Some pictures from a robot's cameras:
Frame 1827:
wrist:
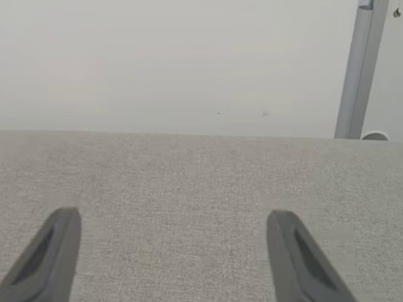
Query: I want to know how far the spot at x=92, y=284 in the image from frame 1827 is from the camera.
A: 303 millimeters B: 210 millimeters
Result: A
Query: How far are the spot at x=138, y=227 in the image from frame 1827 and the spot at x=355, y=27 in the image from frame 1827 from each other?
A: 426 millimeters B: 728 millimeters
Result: A
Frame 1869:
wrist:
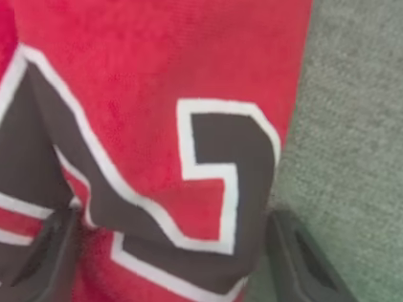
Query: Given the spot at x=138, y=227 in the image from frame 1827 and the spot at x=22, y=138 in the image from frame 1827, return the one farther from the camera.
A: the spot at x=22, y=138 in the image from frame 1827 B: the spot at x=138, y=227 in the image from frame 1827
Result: A
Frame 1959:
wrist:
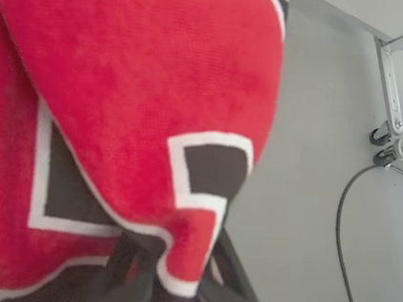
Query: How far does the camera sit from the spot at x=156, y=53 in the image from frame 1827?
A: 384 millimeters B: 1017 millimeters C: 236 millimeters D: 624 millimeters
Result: D
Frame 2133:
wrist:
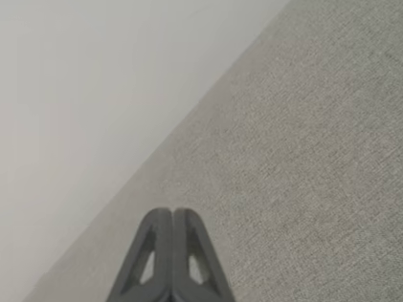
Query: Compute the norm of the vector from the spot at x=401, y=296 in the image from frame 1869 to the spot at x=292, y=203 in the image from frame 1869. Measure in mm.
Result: 25 millimeters
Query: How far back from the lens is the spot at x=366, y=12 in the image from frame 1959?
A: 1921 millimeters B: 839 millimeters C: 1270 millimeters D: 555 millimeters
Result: B
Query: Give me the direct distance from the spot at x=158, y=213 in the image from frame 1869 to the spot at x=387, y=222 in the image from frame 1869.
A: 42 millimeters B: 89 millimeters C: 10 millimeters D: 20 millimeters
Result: A
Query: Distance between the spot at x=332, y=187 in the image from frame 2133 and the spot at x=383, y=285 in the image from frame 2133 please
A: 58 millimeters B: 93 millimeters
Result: A
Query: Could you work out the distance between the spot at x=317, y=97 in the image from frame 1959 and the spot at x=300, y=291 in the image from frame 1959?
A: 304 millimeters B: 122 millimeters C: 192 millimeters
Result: A
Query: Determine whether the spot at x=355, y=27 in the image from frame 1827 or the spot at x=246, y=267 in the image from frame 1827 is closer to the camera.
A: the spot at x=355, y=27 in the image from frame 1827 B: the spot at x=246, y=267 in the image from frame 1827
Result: B
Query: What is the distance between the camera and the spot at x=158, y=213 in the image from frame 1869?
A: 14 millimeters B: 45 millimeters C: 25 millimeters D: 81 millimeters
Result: D
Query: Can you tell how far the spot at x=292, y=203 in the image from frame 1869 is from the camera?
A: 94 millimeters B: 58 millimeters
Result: A
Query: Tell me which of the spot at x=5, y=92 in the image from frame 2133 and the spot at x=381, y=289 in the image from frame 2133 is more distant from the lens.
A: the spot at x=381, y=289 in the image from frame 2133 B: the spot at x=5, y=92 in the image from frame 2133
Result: B
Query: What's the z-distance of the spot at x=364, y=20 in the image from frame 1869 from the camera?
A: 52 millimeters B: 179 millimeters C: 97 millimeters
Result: C
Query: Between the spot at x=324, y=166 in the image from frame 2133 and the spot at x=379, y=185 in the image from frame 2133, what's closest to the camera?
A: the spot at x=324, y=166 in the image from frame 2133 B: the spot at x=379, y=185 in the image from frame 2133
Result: B
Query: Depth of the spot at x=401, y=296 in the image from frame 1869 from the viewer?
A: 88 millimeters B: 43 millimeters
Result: A
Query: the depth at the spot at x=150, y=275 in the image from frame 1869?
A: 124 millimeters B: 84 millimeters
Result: B
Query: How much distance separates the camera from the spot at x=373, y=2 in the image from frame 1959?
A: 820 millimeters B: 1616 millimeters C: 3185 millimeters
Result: A
